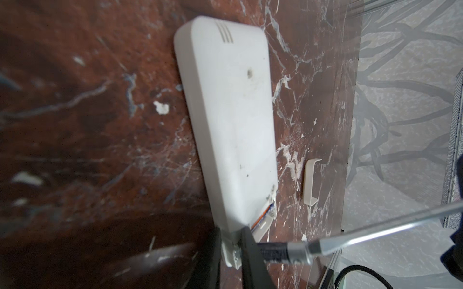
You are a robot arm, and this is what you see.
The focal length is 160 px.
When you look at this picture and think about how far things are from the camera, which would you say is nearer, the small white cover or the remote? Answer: The remote
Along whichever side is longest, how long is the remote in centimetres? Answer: 11.6 cm
